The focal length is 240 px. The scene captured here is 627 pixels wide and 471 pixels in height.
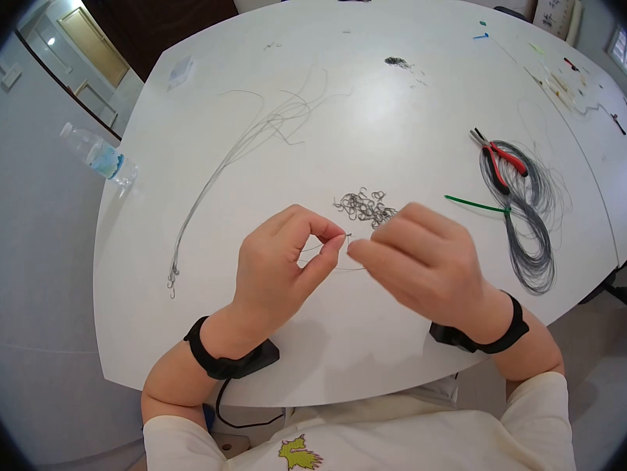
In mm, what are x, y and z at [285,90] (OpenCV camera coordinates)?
(-54, -273, 392)

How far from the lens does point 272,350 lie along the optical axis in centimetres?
26.4

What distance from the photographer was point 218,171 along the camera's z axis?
363 mm

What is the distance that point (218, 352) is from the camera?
0.648 ft

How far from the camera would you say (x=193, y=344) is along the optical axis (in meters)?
0.206

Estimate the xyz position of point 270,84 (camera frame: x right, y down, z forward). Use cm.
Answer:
(-8.6, -29.7, 40.3)

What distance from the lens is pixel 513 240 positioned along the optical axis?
0.260 metres

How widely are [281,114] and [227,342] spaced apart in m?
0.354

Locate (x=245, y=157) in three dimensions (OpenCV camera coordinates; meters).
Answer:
(-0.109, -0.124, 0.359)

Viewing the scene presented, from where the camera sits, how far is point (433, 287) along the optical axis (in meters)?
0.130

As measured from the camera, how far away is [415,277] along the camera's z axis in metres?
0.135

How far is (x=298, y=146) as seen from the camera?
1.142 ft

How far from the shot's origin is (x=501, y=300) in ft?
0.521

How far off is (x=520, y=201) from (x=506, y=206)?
0.042 m
